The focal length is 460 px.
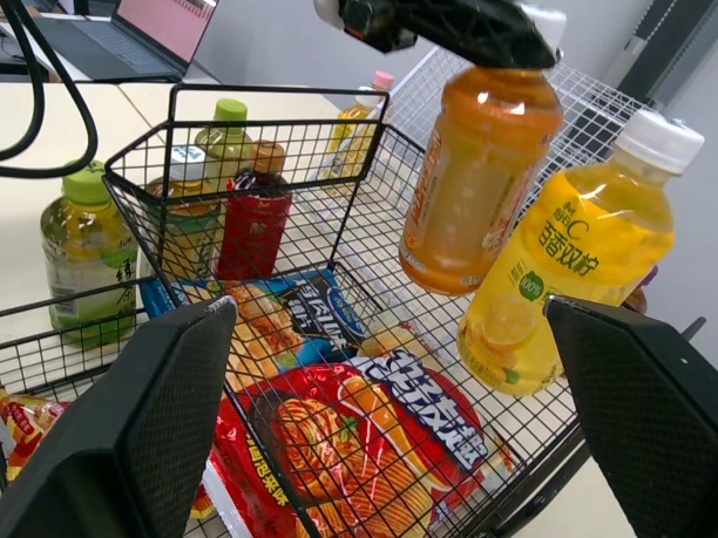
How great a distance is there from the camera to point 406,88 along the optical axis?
525 mm

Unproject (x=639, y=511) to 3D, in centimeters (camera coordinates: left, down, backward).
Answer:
(-4.5, 3.9, -7.2)

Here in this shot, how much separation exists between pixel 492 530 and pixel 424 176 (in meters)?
0.179

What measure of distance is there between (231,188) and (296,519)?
26.1cm

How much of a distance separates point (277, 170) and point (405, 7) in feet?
0.711

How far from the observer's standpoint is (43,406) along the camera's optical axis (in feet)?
0.857

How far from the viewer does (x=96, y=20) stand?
3.955 feet

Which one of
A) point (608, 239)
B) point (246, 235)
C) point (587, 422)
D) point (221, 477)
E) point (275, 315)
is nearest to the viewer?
point (587, 422)

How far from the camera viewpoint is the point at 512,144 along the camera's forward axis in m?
0.216

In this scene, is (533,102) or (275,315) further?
(275,315)

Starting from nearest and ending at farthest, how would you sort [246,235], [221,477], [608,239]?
[608,239] → [221,477] → [246,235]

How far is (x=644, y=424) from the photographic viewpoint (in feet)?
0.229

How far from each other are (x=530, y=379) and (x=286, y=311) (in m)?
0.177

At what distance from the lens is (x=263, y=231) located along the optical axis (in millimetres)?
403

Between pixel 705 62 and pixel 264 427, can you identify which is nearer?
pixel 264 427

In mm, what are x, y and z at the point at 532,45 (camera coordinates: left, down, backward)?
(-71, -91, -184)

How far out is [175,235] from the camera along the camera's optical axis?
342 millimetres

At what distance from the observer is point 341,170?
54.8cm

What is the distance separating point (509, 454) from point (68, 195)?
13.69 inches

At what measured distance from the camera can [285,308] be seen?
34.0 centimetres

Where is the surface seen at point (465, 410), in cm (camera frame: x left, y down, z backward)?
(-7.3, 9.8, -31.3)

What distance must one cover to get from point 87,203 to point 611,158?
11.78 inches
